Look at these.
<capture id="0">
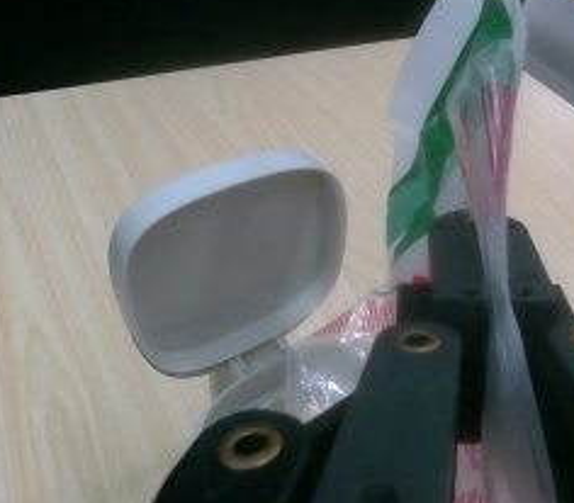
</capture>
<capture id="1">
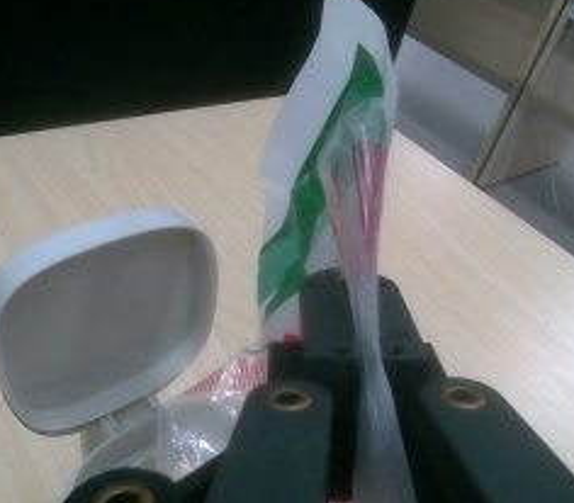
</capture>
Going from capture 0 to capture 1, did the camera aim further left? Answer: No.
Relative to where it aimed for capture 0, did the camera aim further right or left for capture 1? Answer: Right.
